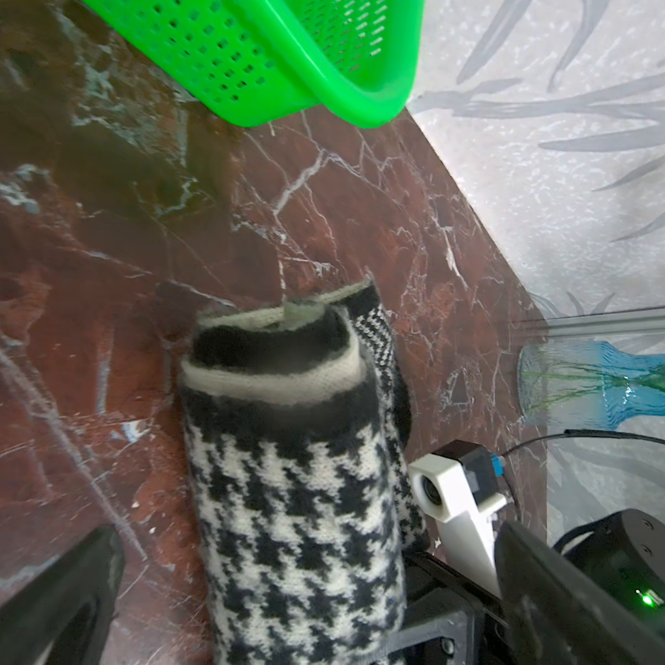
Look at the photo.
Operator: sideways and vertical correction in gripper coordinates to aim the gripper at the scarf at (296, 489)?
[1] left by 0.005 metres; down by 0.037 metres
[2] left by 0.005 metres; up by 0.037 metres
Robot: 1
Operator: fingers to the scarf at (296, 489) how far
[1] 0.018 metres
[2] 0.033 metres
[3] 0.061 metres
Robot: 3
